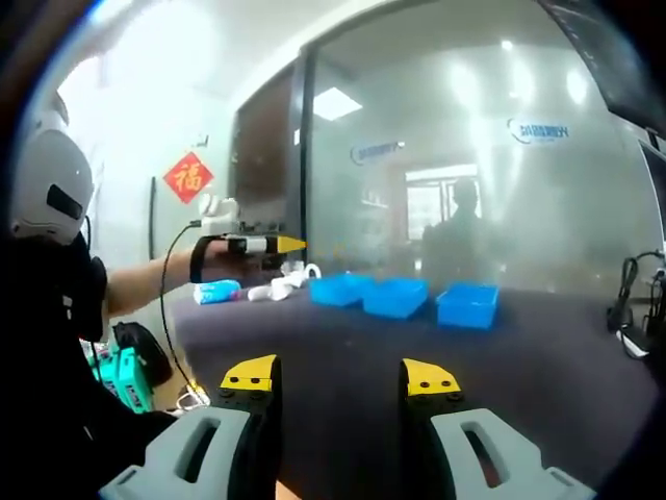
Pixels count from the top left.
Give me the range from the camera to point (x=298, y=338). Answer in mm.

roughly 364 millimeters

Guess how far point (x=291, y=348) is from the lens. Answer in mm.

roughly 324 millimeters

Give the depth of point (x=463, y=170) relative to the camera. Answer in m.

roughly 0.600 meters

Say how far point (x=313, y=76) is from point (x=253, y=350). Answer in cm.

roughly 137.9 centimeters

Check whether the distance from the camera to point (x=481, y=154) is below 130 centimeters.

yes

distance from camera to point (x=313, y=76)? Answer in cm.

roughly 96.8 centimeters

